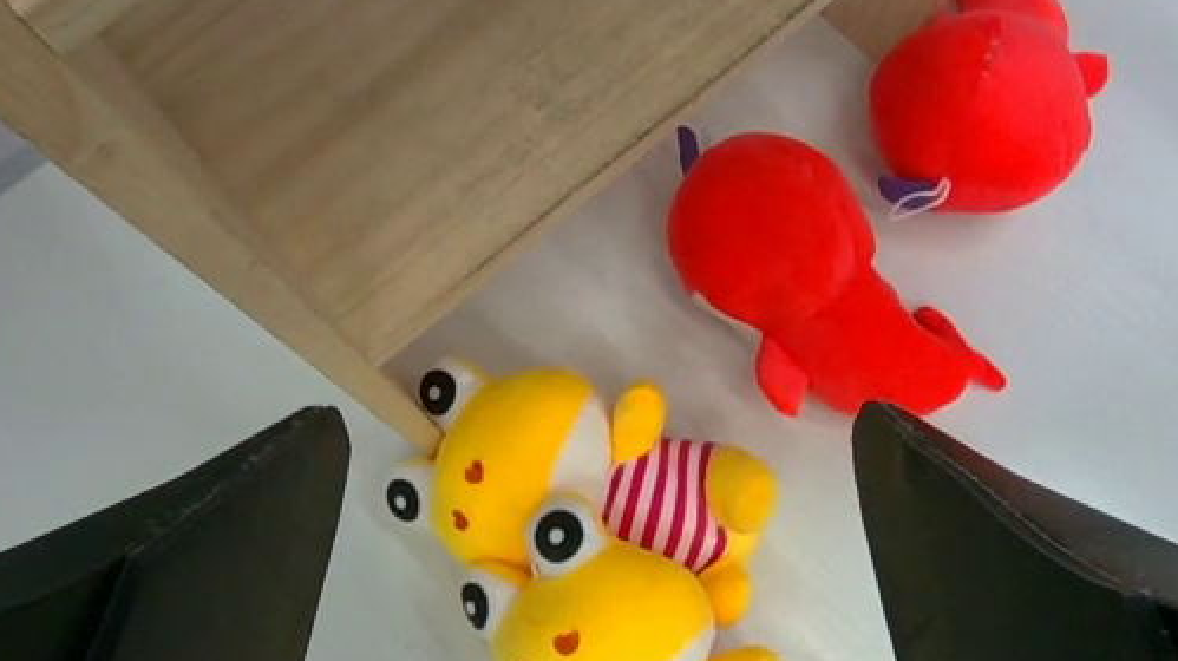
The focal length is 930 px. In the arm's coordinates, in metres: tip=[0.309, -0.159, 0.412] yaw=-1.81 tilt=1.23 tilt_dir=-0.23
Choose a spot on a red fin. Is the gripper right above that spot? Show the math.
Red fin: pixel (780, 378)
Spot straight below the gripper: (628, 574)
Error right in the image ≈ 0.081 m
Error up in the image ≈ 0.104 m
Image right, in the arm's axes = (cos(yaw), sin(yaw)) = (cos(-1.81), sin(-1.81)) = (-0.237, -0.972)
Image up, in the arm's axes = (-sin(yaw), cos(yaw)) = (0.972, -0.237)
Move = error right * image right + error up * image up = 0.081 * (-0.237, -0.972) + 0.104 * (0.972, -0.237) = (0.082, -0.103) m
New position = tip + move = (0.309, -0.159) + (0.082, -0.103) = (0.391, -0.262) m
Length of the move = sqrt(0.082^2 + (-0.103)^2) = 0.132 m
Lined up (within 0.02 m)? 0.132 >= 0.02, so no
